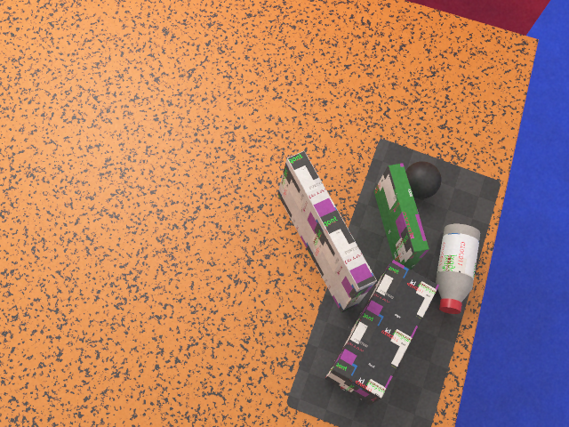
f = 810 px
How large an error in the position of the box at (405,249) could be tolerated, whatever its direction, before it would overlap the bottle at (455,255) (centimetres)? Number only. 3.3
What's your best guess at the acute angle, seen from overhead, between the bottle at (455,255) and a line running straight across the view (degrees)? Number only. 77
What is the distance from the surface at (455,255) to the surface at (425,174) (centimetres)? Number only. 12.8
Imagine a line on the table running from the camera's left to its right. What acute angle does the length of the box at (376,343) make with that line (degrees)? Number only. 61
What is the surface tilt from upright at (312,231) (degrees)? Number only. 0
